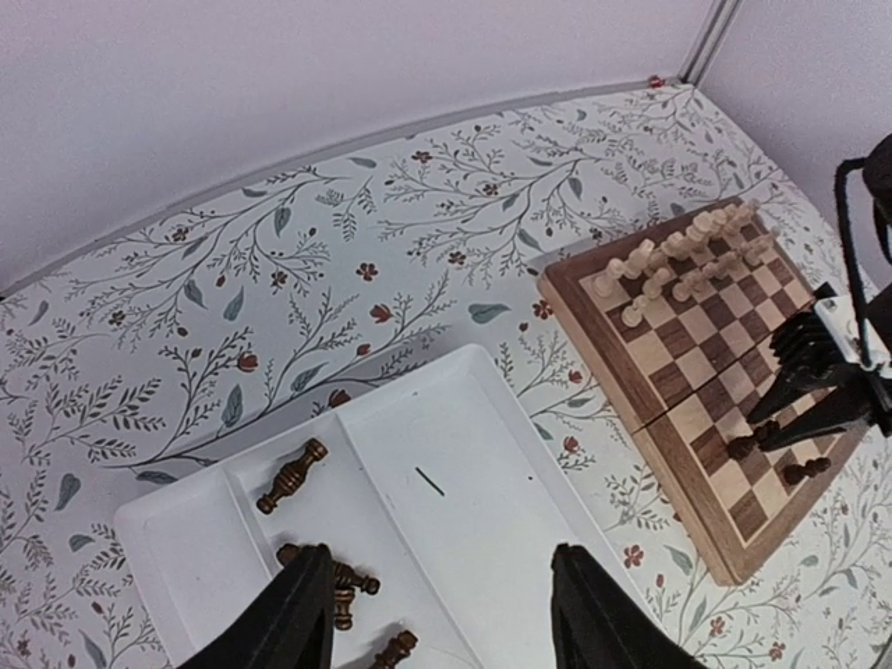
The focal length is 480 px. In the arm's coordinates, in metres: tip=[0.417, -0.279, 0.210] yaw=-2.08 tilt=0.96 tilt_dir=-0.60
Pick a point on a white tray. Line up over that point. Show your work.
White tray: at (460, 556)
Spot straight below the gripper: (403, 570)
Offset right in the picture ≈ 0.036 m
Offset up in the picture ≈ 0.009 m
Picture right, in the arm's axes = (cos(yaw), sin(yaw)) = (cos(-2.08), sin(-2.08)) = (-0.487, -0.873)
Picture up, in the arm's axes = (-sin(yaw), cos(yaw)) = (0.873, -0.487)
Move = offset right × picture right + offset up × picture up = 0.036 × (-0.487, -0.873) + 0.009 × (0.873, -0.487) = (-0.010, -0.036) m
Goal = tip + move = (0.417, -0.279) + (-0.010, -0.036) = (0.407, -0.315) m
Length of the move = √((-0.010)² + (-0.036)²) = 0.037 m
Lined up before the move (within 0.02 m)? 0.037 ≥ 0.02, so no
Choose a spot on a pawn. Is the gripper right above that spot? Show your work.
Pawn: at (795, 473)
Spot straight below the gripper: (403, 570)
Offset right in the picture ≈ 0.297 m
Offset up in the picture ≈ 0.041 m
Picture right, in the arm's axes = (cos(yaw), sin(yaw)) = (cos(-2.08), sin(-2.08)) = (-0.487, -0.873)
Picture up, in the arm's axes = (-sin(yaw), cos(yaw)) = (0.873, -0.487)
Move = offset right × picture right + offset up × picture up = 0.297 × (-0.487, -0.873) + 0.041 × (0.873, -0.487) = (-0.109, -0.279) m
Goal = tip + move = (0.417, -0.279) + (-0.109, -0.279) = (0.308, -0.558) m
Length of the move = √((-0.109)² + (-0.279)²) = 0.300 m
Lined up (within 0.02 m)? 0.300 ≥ 0.02, so no
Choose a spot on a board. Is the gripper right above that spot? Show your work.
Board: at (683, 375)
Spot straight below the gripper: (403, 570)
Offset right in the picture ≈ 0.207 m
Offset up in the picture ≈ 0.128 m
Picture right, in the arm's axes = (cos(yaw), sin(yaw)) = (cos(-2.08), sin(-2.08)) = (-0.487, -0.873)
Picture up, in the arm's axes = (-sin(yaw), cos(yaw)) = (0.873, -0.487)
Move = offset right × picture right + offset up × picture up = 0.207 × (-0.487, -0.873) + 0.128 × (0.873, -0.487) = (0.011, -0.243) m
Goal = tip + move = (0.417, -0.279) + (0.011, -0.243) = (0.428, -0.522) m
Length of the move = √(0.011² + (-0.243)²) = 0.243 m
Lined up (within 0.02 m)? 0.243 ≥ 0.02, so no
